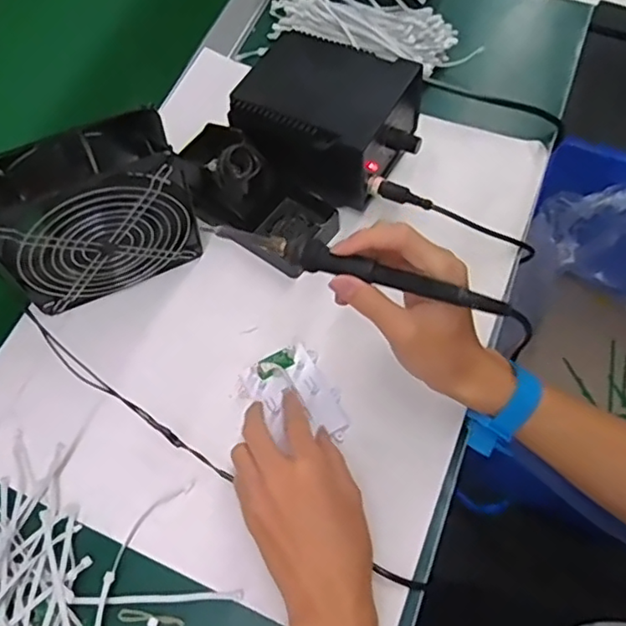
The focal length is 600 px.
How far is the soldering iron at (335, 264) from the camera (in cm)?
39.4
